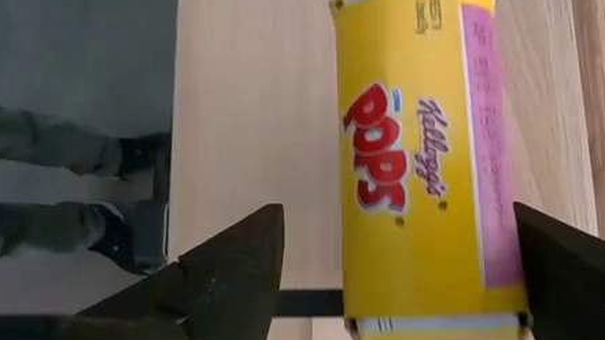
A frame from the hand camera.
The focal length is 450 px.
How far do the fingertips need to slide left or right to match up with the black strip at (x=302, y=302)? Use mm. Roughly is fine.
32 mm to the left

Is the yellow cereal carton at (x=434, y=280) within a radius of 50 mm around the gripper fingertips?
yes

What distance along the pointing axis separates the jaws from the black strip at (x=302, y=302)? Use mm. Roughly is fine.
49 mm

Does the hand have to go higher or lower in its camera image to point at the black strip at (x=302, y=302)?
down

